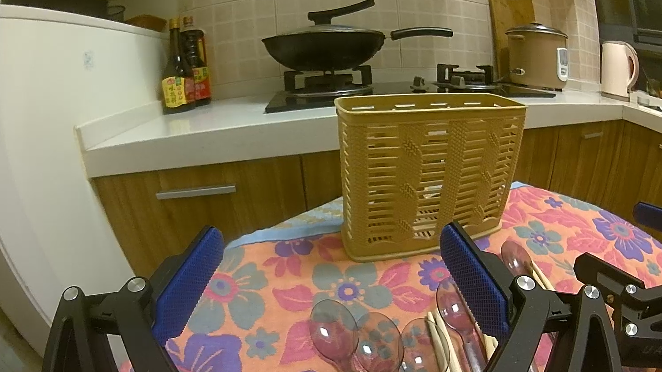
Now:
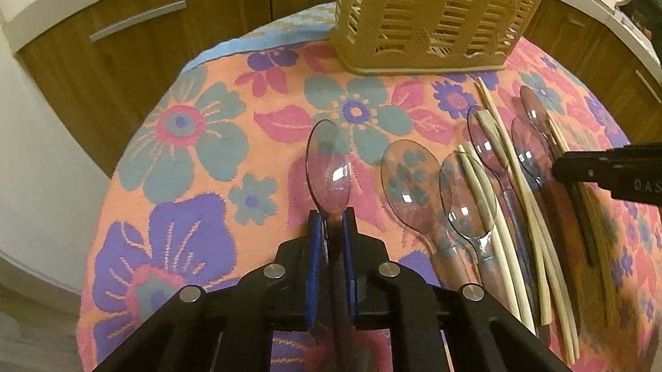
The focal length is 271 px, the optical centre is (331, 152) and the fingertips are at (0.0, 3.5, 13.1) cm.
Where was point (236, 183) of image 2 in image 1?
[252, 332]
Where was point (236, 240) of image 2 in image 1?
[244, 365]
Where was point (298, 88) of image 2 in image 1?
[308, 273]
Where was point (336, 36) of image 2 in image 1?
[344, 230]
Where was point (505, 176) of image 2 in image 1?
[472, 330]
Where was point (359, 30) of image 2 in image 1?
[353, 229]
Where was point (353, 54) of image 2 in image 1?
[353, 246]
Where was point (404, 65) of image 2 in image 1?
[394, 251]
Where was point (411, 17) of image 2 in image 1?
[391, 214]
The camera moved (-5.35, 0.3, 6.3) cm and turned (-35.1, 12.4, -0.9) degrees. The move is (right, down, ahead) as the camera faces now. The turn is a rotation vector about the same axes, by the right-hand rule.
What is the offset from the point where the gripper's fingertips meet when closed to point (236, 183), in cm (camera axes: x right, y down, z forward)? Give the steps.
Same point in image 1: (252, 332)
Lens distortion: too large to triangulate
Depth by eye ≈ 13.9 cm
Right of the camera ≈ -5.1 cm
Down from the camera ≈ 1.7 cm
Offset = (right, down, depth) − fingertips = (-5.1, 1.7, 13.9) − (0.0, 3.5, 13.1) = (-5.1, -1.8, 0.8) cm
Would closing now pinch that exact spot? no
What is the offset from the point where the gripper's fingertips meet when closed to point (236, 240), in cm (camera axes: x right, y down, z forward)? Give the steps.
Same point in image 1: (244, 365)
Lens distortion: too large to triangulate
Depth by eye ≈ 12.2 cm
Right of the camera ≈ -4.6 cm
Down from the camera ≈ 4.3 cm
Offset = (right, down, depth) − fingertips = (-4.6, 4.3, 12.2) − (0.0, 3.5, 13.1) = (-4.6, 0.8, -0.9) cm
Would closing now pinch that exact spot? maybe
